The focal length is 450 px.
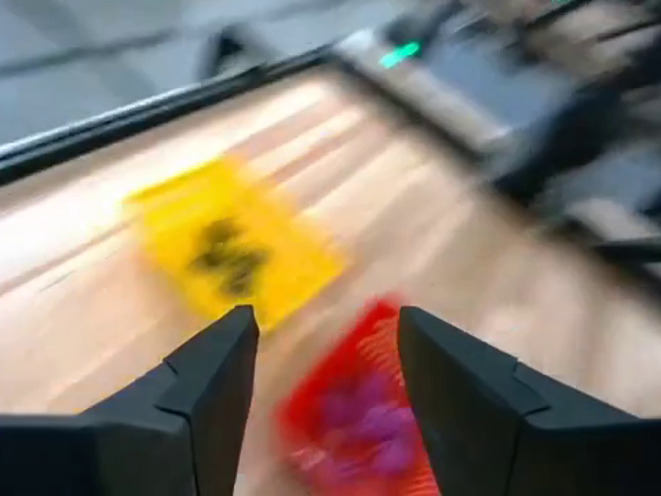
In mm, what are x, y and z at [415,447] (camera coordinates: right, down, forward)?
(64, 153, 346)

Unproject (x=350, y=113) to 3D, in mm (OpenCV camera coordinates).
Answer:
(28, -198, 665)

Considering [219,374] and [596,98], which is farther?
[596,98]

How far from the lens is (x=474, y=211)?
0.622 meters

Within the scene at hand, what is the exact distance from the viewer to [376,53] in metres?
0.805

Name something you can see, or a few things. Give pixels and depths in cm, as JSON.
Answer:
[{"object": "blurred purple mass", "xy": [361, 415], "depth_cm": 35.0}]

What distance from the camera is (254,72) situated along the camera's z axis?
0.605 meters

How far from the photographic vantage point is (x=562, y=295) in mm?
574

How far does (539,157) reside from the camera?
629mm

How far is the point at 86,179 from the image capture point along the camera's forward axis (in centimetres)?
39.8

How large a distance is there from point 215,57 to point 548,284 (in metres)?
0.533

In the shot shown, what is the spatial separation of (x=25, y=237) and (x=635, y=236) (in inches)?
31.46

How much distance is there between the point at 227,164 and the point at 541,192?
462 millimetres

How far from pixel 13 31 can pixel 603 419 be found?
8.075ft

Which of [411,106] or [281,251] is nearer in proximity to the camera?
[281,251]

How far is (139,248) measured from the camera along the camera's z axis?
1.229 ft

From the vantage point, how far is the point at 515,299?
53.3 cm

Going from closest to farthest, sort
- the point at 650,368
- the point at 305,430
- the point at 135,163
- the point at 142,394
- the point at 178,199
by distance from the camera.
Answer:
the point at 142,394, the point at 305,430, the point at 178,199, the point at 135,163, the point at 650,368
